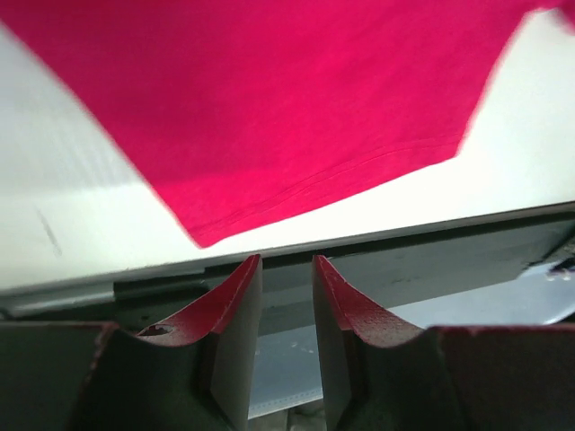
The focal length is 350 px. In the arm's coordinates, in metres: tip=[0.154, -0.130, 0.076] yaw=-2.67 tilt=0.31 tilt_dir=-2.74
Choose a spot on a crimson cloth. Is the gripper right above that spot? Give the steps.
Crimson cloth: pixel (258, 111)
Going straight down, the gripper lands at: (249, 163)
Offset right in the image ~ 0.007 m
Offset up in the image ~ 0.031 m
Image right, in the arm's axes = (cos(yaw), sin(yaw)) = (cos(-2.67), sin(-2.67)) = (-0.891, -0.454)
Image up, in the arm's axes = (-sin(yaw), cos(yaw)) = (0.454, -0.891)
Move = offset right * image right + offset up * image up = 0.007 * (-0.891, -0.454) + 0.031 * (0.454, -0.891) = (0.008, -0.031) m
Goal = tip + move = (0.154, -0.130) + (0.008, -0.031) = (0.162, -0.161) m
Length of the move = sqrt(0.008**2 + (-0.031)**2) = 0.032 m
Lined up (within 0.02 m)? 0.032 >= 0.02, so no
